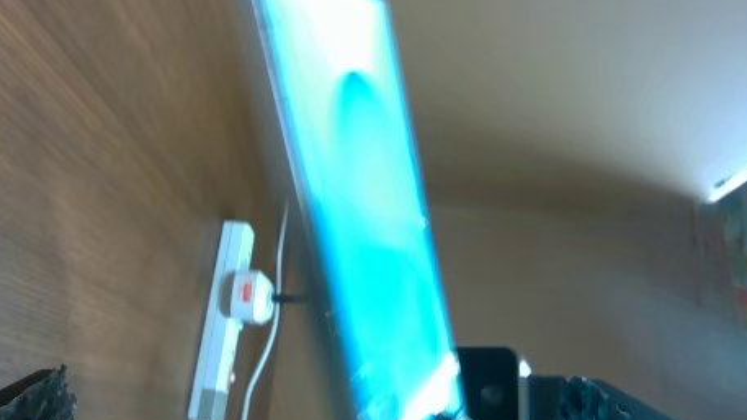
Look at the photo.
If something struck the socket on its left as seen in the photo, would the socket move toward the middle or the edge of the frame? The middle.
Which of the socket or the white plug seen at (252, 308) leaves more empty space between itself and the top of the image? The socket.
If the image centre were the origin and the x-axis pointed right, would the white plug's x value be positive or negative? Negative.
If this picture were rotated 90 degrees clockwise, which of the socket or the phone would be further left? The socket.
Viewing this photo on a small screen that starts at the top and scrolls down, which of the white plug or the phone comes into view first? The phone.
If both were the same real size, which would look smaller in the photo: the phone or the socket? The socket.
